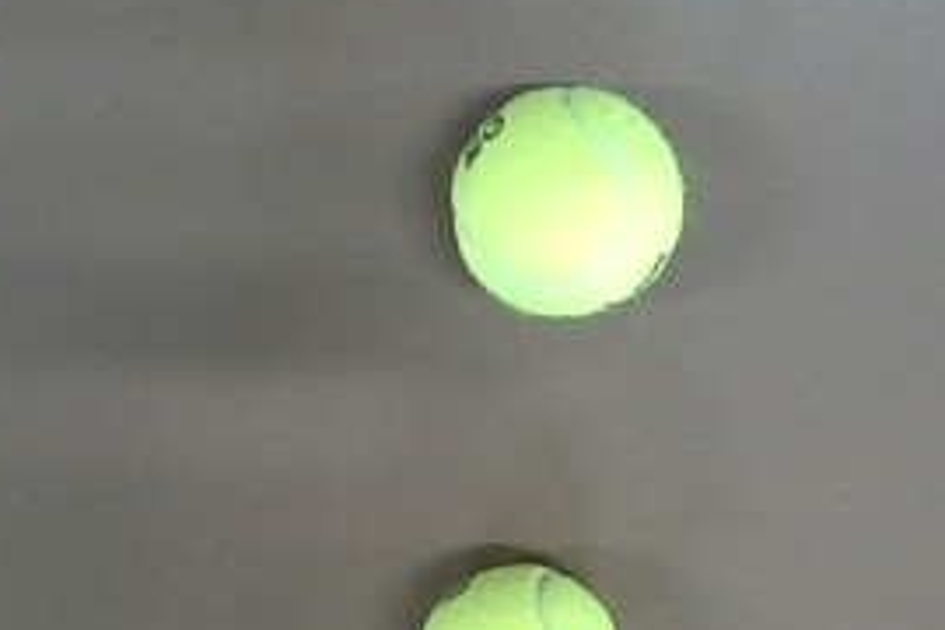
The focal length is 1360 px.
1. With the gripper opened to 5.1 in, will the tennis ball seen at x=565, y=183 fit between the fingers? Return a boolean.
true
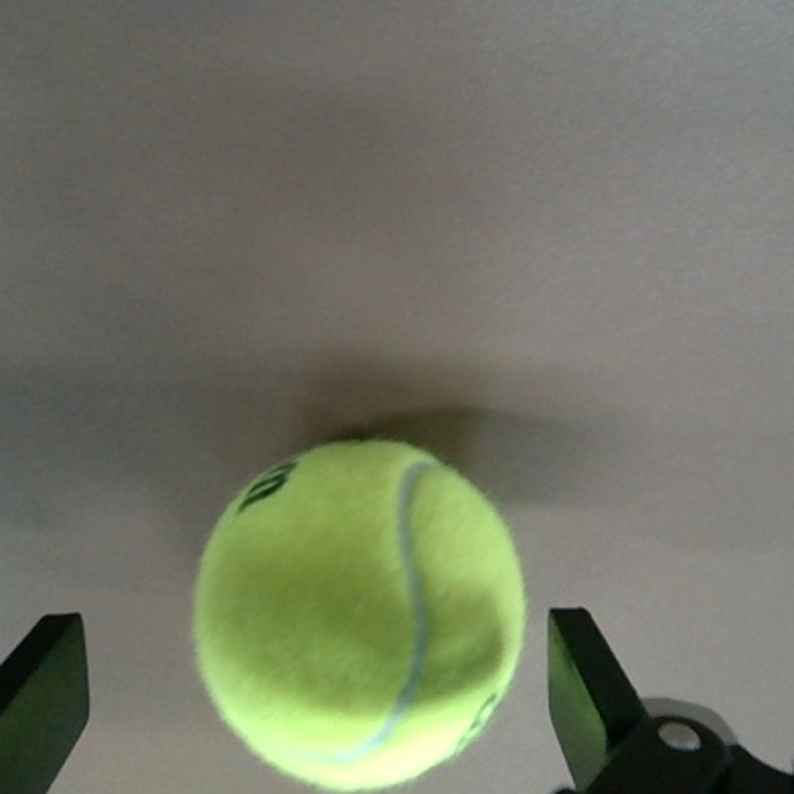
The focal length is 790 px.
2. With the gripper opened to 1 in, will the yellow-green tennis ball fit between the fingers? Return a boolean.
false
